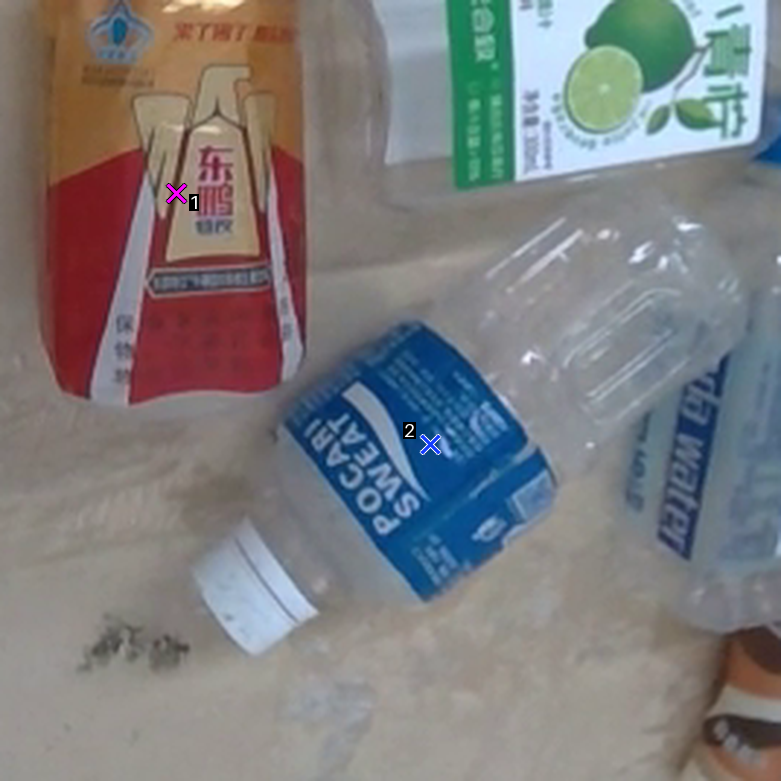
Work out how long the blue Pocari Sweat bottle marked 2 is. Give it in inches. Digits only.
6.3

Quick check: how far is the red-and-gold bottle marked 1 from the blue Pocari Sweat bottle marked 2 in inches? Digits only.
3.6

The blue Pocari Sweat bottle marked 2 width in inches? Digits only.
2.4

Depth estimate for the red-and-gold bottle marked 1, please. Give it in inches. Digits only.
9.3

